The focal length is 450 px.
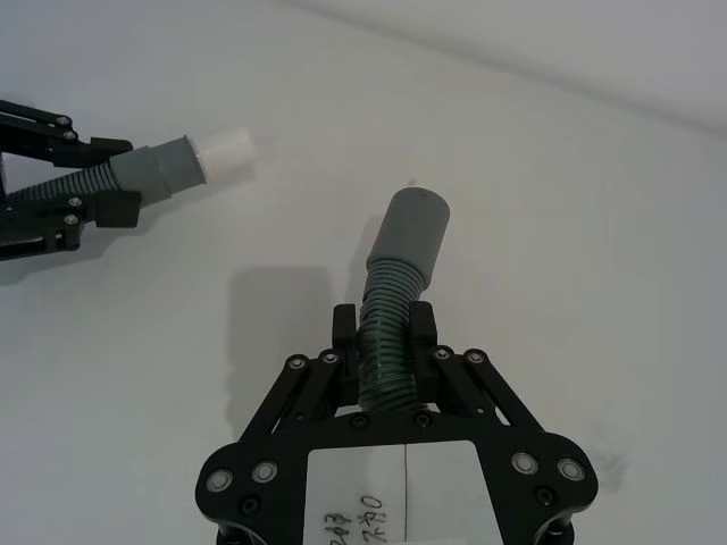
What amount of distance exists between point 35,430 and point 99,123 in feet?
0.530

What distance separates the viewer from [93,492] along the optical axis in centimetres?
15.3

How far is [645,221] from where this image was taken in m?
0.226

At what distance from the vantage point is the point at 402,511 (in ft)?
0.308

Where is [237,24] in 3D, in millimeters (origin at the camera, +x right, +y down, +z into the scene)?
(-84, -164, 293)

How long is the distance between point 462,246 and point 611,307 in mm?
72

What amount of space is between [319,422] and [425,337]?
0.173 feet

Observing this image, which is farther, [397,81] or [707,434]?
[397,81]

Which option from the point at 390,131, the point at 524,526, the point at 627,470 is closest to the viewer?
the point at 524,526

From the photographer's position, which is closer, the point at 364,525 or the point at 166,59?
the point at 364,525

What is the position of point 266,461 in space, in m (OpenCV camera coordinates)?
(-0.024, 0.046, 0.107)

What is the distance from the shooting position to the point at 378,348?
6.28 inches

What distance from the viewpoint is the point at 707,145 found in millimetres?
257

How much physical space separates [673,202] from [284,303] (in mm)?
208

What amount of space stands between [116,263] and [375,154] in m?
0.137

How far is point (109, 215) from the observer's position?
174mm

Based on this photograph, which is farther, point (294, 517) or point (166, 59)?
point (166, 59)

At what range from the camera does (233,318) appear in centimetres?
18.8

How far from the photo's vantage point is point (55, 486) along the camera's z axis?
15.3 centimetres

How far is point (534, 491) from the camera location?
9.9 cm

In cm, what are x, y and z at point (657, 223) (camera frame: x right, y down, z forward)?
(14.9, -2.5, 22.6)

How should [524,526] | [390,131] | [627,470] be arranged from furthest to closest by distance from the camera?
[390,131] > [627,470] > [524,526]

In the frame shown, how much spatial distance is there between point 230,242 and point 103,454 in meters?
0.098
